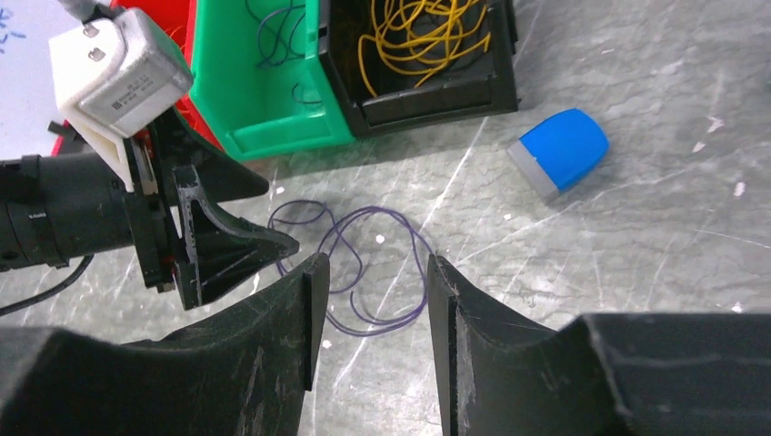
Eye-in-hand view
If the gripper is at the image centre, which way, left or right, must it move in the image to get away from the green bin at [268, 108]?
right
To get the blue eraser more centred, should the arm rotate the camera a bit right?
yes
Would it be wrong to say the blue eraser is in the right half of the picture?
no
